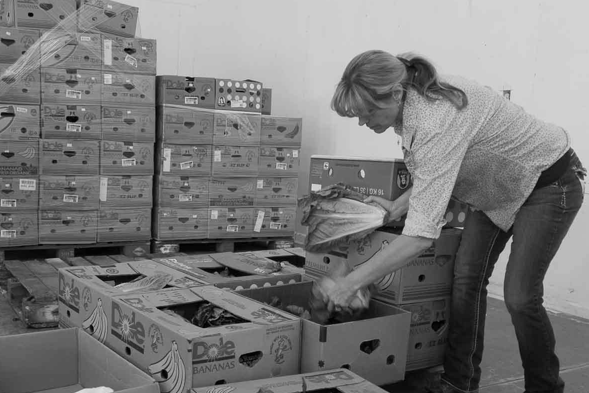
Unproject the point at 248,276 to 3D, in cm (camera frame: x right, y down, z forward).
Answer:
(-23, 41, 329)

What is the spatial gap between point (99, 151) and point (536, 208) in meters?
3.84

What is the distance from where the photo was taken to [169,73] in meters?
9.34

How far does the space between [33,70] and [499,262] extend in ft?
12.7

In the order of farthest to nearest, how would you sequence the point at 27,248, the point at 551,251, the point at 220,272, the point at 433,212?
1. the point at 27,248
2. the point at 220,272
3. the point at 551,251
4. the point at 433,212

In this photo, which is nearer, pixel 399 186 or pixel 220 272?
pixel 399 186

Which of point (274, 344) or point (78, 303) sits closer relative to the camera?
point (274, 344)

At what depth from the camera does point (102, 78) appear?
5.28 metres

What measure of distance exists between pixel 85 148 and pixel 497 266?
3362 mm

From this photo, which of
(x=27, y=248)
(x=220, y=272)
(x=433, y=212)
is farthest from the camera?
(x=27, y=248)

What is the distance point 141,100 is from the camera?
216 inches

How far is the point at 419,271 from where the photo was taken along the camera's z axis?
2746mm

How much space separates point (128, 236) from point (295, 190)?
1.68 metres

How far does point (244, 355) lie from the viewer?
2.18 metres

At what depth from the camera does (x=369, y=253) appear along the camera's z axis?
2.70 m

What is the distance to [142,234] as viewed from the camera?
220 inches

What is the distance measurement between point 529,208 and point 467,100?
524mm

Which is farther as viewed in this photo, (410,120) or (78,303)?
(78,303)

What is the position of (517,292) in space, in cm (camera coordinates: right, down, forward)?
(81, 35, 244)

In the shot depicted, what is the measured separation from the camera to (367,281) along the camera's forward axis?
2091mm

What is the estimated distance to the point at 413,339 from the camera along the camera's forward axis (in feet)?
9.16

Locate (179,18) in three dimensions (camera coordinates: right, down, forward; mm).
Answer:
(-1618, -2494, 9204)

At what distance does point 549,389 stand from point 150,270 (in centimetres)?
180
